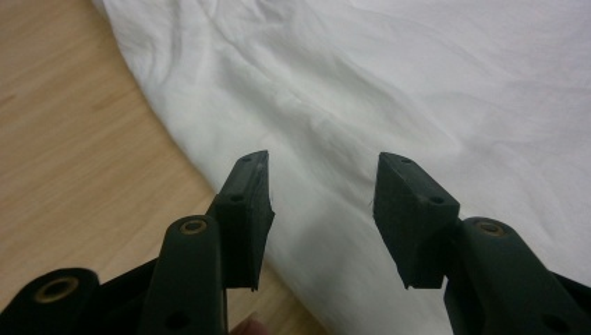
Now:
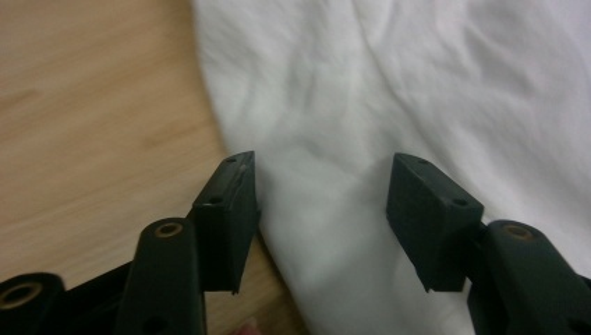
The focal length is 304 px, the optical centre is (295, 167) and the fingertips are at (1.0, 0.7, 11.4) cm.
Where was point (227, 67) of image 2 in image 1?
[137, 49]
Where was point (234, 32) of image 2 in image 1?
[136, 27]
